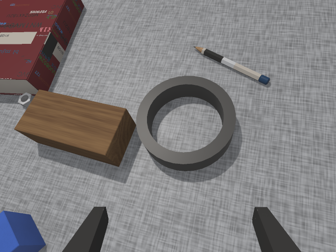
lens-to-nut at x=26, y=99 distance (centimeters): 30.0
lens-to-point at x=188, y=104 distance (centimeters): 26.3
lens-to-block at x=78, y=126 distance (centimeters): 22.6
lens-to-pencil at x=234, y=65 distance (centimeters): 26.8
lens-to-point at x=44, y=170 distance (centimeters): 25.3
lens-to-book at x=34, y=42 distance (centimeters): 29.5
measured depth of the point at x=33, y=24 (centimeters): 31.1
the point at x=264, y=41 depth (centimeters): 28.6
